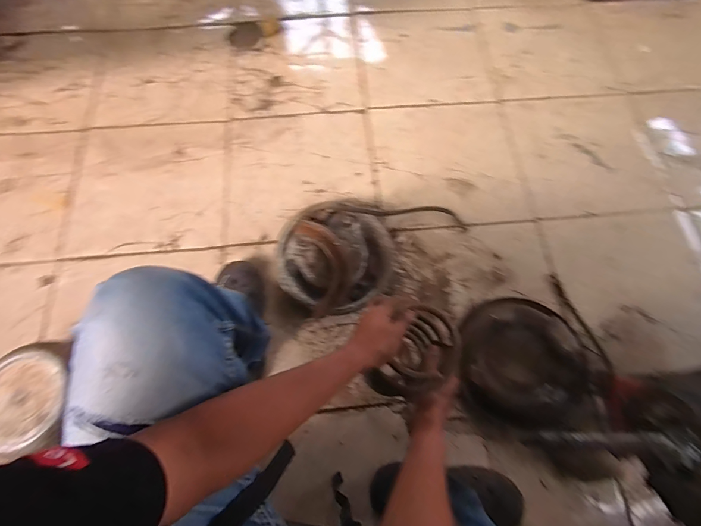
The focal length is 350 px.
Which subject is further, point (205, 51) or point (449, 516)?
point (205, 51)

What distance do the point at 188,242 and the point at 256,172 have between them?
25.8 cm

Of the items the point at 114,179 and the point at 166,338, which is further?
the point at 114,179

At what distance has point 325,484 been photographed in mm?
700

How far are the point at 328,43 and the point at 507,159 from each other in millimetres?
694

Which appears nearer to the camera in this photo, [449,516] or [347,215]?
[449,516]

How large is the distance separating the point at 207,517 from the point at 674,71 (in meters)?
1.665

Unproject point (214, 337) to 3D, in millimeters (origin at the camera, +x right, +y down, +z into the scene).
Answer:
(-158, 86, 403)

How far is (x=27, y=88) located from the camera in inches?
42.00

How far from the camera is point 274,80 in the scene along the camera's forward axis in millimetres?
1087

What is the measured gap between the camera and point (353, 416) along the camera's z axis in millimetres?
741

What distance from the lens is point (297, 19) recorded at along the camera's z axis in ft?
3.897

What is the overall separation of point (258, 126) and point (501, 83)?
30.01 inches

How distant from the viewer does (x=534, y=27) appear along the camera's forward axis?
1.145 metres

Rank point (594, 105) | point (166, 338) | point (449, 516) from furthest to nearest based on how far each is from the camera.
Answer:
point (594, 105)
point (449, 516)
point (166, 338)

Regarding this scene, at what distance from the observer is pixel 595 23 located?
117.5 centimetres

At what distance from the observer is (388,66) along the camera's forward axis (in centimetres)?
110.0

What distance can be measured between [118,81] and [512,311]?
1.332m

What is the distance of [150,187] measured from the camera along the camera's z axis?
0.950 metres

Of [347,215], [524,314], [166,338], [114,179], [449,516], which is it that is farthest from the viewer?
[114,179]

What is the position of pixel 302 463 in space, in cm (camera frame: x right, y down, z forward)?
(-10.0, 41.6, 72.1)

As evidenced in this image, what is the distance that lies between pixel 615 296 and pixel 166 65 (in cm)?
143.7

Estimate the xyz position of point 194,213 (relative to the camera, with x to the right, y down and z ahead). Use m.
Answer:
(-0.416, -0.133, 0.929)
